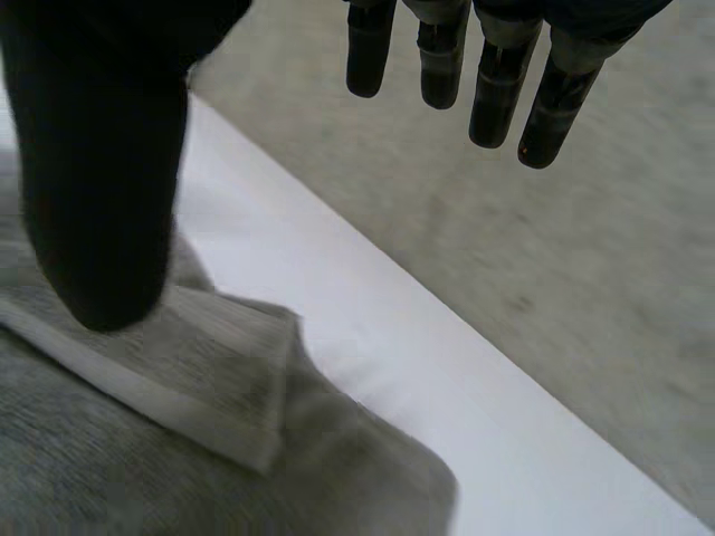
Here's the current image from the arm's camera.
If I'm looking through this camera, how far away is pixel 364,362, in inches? 15.5 in
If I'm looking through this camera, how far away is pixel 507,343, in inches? 24.7 in
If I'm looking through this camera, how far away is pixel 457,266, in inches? 25.9 in
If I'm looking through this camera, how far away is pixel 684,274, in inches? 20.5 in
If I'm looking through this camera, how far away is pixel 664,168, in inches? 20.7 in
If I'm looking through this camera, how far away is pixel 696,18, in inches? 19.8 in
